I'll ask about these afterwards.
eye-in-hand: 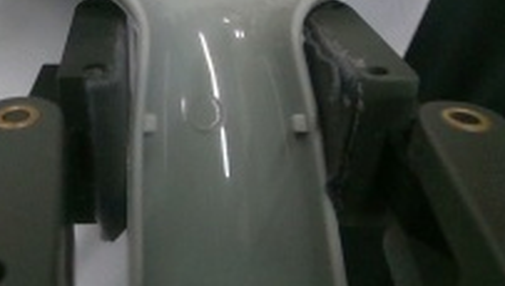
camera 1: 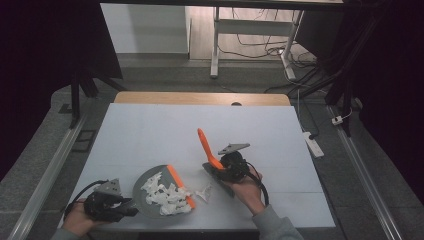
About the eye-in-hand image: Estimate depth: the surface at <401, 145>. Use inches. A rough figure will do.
3
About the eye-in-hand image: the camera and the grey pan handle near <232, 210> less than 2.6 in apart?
Nope.
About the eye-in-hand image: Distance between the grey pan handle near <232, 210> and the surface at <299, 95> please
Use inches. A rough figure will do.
1
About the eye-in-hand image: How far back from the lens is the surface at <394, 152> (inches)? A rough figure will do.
3
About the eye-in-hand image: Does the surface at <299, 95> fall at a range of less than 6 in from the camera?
Yep.
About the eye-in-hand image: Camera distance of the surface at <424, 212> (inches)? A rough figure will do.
3
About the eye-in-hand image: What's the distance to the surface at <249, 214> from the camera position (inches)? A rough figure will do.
3
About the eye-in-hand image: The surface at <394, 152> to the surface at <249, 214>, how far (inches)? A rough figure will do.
1
